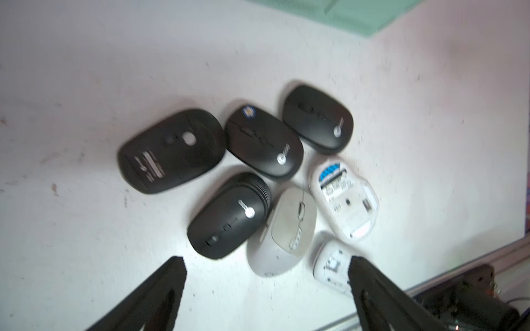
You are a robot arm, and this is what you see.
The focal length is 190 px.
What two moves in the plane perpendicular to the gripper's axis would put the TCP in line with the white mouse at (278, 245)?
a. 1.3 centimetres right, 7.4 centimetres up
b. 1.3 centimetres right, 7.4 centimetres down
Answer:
b.
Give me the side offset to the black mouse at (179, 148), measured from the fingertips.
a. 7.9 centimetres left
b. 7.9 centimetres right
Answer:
a.
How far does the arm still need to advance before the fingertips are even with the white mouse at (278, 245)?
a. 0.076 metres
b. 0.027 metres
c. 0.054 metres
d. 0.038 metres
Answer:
a.
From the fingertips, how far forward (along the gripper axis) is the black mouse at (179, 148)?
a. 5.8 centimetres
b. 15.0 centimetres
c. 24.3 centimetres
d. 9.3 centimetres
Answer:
d.
